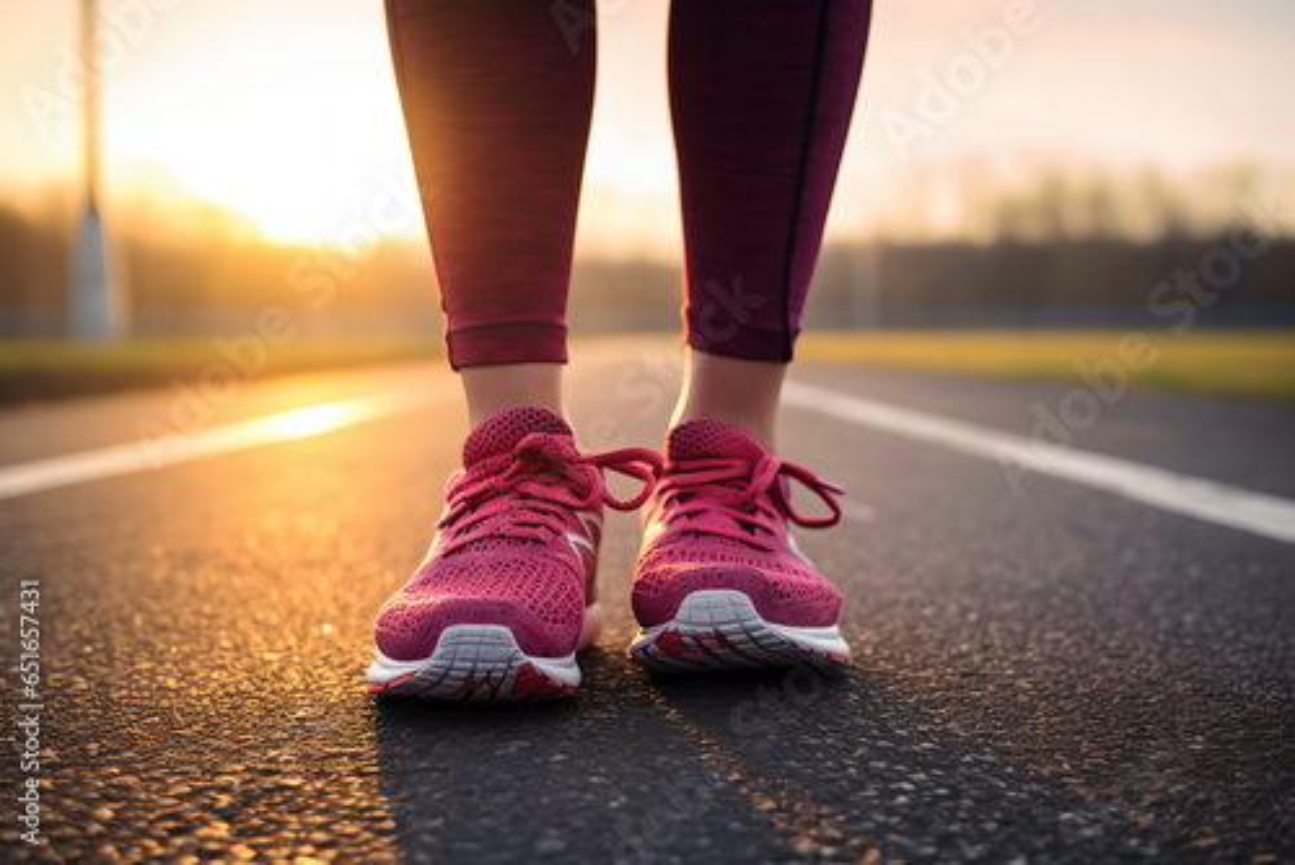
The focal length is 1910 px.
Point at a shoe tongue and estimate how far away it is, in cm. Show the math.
Location: (508, 433)
Edge pixels: (464, 449), (560, 418)
Span in pixels = sqrt((560 - 464)**2 + (449 - 418)**2) = 101 px
True span ~ 5.3 cm
Depth = focal length * true span / span in pixels = 1910 * 5.3 / 101 = 100.2 cm
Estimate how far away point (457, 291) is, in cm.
104.4
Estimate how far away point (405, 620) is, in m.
0.921
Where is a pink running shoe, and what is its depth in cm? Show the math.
Location: (506, 568)
Edge pixels: (439, 697), (573, 438)
Span in pixels = sqrt((573 - 439)**2 + (697 - 438)**2) = 292 px
True span ~ 14.5 cm
Depth = focal length * true span / span in pixels = 1910 * 14.5 / 292 = 94.8 cm
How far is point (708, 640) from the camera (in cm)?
94.5
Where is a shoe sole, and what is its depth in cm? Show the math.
Location: (734, 638)
Edge pixels: (638, 635), (848, 643)
Span in pixels = sqrt((848 - 638)**2 + (643 - 635)**2) = 210 px
True span ~ 10.4 cm
Depth = focal length * true span / span in pixels = 1910 * 10.4 / 210 = 94.6 cm
